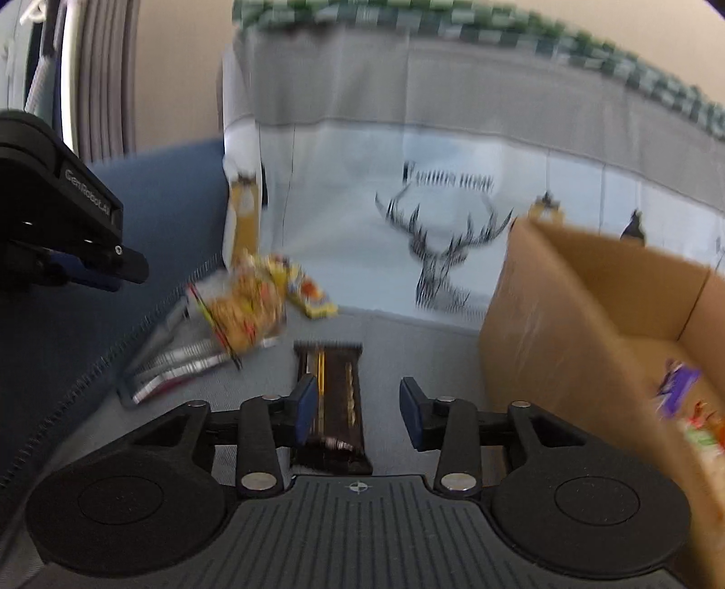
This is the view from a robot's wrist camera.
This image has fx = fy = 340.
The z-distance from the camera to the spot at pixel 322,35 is 40 centimeters.
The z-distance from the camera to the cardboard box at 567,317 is 15 centimeters.
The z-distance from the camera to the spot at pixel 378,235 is 44 centimeters.
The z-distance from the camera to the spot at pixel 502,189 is 43 centimeters.
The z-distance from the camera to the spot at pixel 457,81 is 40 centimeters.
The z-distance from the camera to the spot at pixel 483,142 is 42 centimeters.
